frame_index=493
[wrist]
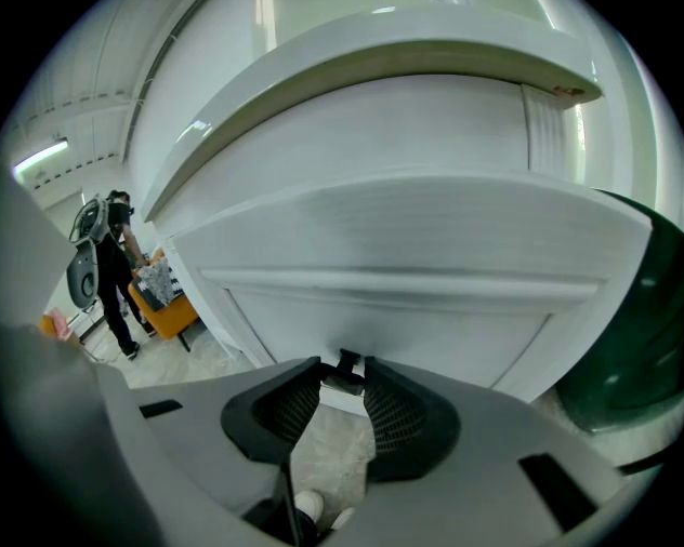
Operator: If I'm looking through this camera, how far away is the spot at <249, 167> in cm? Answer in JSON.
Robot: {"estimate_cm": 17.4}
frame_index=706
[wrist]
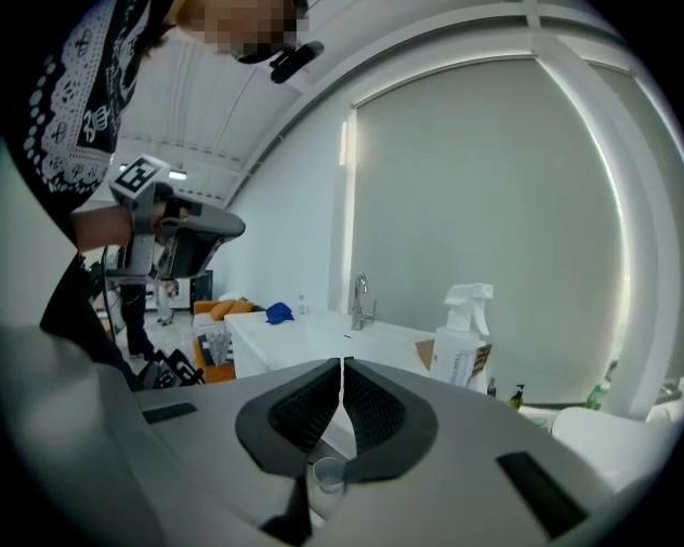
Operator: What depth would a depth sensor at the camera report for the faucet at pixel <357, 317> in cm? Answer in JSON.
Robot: {"estimate_cm": 70.5}
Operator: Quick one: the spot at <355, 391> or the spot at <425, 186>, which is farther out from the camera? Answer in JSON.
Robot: {"estimate": "spot at <425, 186>"}
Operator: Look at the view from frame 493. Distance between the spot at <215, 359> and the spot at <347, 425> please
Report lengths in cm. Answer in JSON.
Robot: {"estimate_cm": 78.2}
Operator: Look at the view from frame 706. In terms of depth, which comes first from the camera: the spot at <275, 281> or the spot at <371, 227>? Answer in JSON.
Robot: {"estimate": "spot at <371, 227>"}
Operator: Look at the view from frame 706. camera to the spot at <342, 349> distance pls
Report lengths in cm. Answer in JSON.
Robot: {"estimate_cm": 56.2}
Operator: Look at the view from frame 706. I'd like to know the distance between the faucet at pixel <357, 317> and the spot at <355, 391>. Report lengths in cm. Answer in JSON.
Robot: {"estimate_cm": 63.6}
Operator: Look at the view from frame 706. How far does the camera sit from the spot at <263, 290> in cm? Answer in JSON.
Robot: {"estimate_cm": 157.6}
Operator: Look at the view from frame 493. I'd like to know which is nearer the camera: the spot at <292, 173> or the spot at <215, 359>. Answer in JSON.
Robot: {"estimate": "spot at <292, 173>"}
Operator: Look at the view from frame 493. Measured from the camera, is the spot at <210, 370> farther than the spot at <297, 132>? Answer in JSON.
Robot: {"estimate": true}
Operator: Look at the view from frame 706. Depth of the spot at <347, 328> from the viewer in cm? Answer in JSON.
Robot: {"estimate_cm": 73.6}
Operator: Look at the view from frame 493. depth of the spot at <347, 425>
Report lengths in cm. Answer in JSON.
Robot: {"estimate_cm": 43.2}
